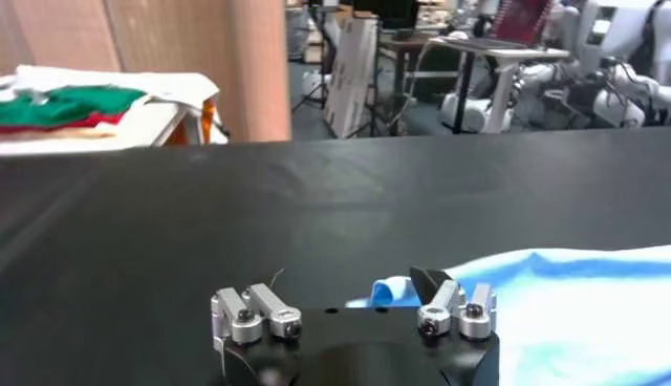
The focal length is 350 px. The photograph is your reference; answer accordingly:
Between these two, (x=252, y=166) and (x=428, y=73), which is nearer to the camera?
(x=252, y=166)

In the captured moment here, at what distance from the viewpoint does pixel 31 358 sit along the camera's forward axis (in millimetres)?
218

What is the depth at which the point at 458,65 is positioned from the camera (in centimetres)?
359.4

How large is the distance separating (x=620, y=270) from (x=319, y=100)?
3513 millimetres

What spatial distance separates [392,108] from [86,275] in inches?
91.39

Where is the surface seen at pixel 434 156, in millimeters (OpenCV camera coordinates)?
(140, -53, 488)

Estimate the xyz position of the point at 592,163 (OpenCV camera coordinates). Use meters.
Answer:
(0.359, -0.043, 0.476)

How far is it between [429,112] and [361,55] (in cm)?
136.0

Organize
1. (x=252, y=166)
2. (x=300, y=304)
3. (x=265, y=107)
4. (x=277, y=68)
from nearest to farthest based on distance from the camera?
(x=300, y=304), (x=252, y=166), (x=277, y=68), (x=265, y=107)

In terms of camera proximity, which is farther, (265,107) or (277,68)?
(265,107)

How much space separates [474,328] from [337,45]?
3584 millimetres

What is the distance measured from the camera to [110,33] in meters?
1.344

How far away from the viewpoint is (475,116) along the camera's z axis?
2.778 metres

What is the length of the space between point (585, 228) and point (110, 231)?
47.2cm

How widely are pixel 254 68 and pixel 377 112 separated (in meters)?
1.108

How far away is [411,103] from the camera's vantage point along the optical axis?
367.6cm

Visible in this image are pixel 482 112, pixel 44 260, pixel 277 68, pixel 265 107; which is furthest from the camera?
pixel 482 112

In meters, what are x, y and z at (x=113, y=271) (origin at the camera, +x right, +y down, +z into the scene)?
(-0.186, 0.065, 0.286)

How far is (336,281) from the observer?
10.99 inches

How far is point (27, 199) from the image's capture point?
0.380 m

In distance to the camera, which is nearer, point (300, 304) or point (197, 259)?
point (300, 304)

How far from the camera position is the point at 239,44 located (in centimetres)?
161.8

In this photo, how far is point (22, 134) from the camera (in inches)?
20.32
